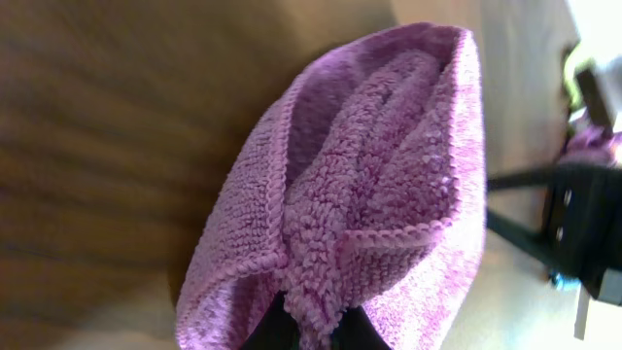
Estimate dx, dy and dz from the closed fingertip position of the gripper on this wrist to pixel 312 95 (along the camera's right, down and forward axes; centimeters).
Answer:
(0.1, -6.1, 1.2)

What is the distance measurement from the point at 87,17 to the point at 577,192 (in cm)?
23.5

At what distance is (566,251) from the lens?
7.06 inches

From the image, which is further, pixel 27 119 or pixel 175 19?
pixel 175 19

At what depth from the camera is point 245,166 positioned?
0.092 meters

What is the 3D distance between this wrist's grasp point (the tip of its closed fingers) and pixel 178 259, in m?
0.044

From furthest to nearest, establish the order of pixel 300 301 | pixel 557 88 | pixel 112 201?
pixel 557 88, pixel 112 201, pixel 300 301

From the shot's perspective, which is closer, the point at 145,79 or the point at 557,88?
the point at 145,79

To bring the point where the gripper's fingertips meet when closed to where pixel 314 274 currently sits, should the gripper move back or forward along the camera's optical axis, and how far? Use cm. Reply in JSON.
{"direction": "back", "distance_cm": 2.5}

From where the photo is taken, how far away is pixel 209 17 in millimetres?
103

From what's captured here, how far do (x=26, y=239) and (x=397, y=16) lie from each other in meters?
0.181

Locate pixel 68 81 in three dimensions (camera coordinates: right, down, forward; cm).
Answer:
(-6.3, -2.4, 8.0)

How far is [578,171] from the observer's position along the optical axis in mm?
175

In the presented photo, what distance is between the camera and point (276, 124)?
94mm

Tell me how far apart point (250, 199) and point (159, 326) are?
5.6 cm

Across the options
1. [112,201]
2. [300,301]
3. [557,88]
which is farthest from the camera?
[557,88]

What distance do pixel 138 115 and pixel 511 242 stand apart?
8.39 inches

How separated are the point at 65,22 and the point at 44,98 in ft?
0.065

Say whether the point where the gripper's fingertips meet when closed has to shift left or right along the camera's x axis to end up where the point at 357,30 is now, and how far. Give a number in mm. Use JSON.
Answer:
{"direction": "right", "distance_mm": 22}

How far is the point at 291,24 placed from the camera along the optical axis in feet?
0.408

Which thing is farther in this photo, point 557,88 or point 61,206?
point 557,88

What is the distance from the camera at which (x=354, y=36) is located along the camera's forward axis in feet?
0.488

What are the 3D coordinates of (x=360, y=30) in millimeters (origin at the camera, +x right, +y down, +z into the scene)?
(22, -70, 151)

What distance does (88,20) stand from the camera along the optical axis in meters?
0.082

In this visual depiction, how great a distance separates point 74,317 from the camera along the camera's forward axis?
0.280 feet

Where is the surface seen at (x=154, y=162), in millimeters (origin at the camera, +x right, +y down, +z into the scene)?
(-48, -4, 95)

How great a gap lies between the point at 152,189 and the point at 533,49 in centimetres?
39.8
